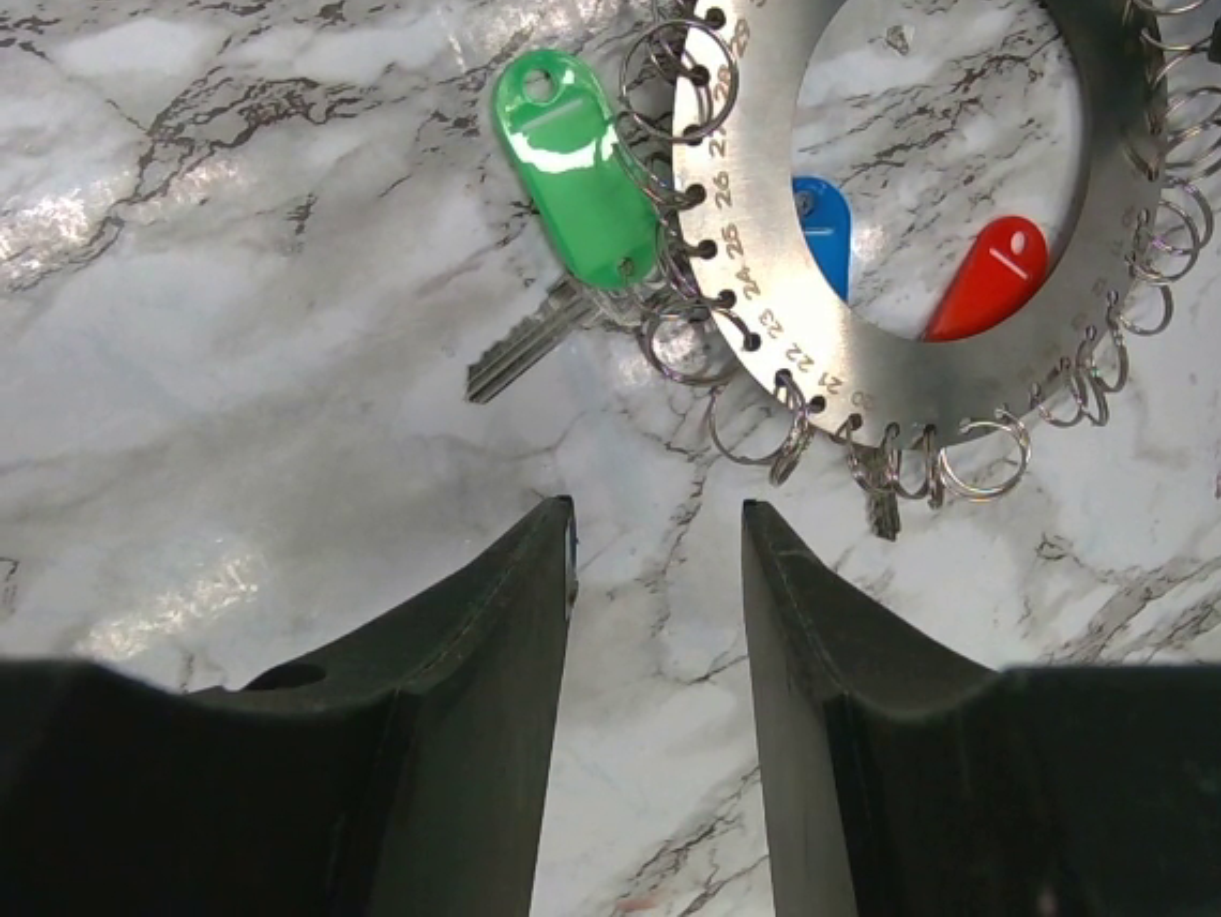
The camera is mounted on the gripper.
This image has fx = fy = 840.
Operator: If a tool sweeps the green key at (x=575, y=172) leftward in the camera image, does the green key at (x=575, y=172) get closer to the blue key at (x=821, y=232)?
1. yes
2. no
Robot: 2
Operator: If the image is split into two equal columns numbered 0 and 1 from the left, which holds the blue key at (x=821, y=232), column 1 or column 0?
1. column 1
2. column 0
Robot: 1
